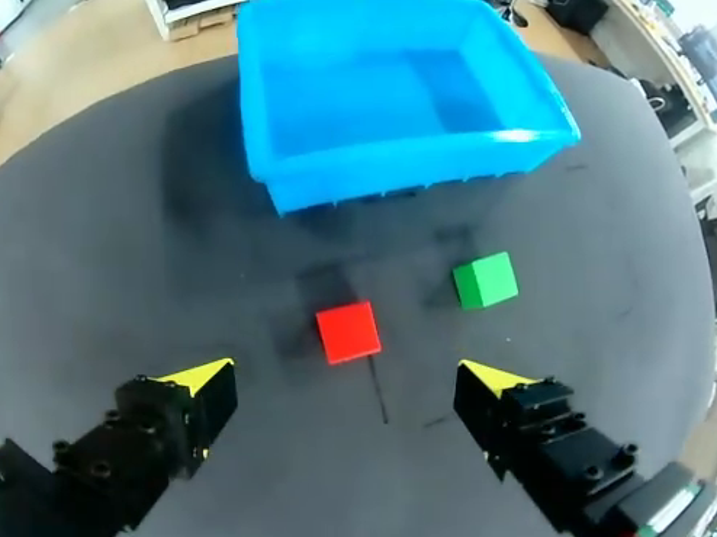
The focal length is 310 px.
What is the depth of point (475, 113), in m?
0.236
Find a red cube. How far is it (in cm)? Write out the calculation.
Pixel: (346, 331)
Edge pixels: (321, 340), (376, 326)
Span in pixels = sqrt((376 - 321)^2 + (340 - 326)^2) = 57 px
Real span: about 3.1 cm
Distance from the camera = focal length * real span / span in pixels = 310 * 3.1 / 57 = 16.9 cm
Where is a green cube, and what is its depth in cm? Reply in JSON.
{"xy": [486, 279], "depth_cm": 17.4}
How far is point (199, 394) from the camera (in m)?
0.076
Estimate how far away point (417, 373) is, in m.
0.184
